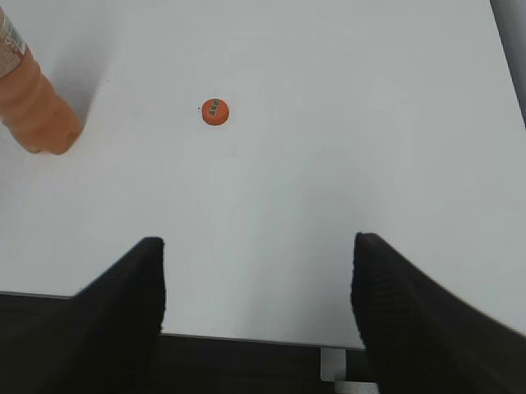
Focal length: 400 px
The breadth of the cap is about 1.2 inches.
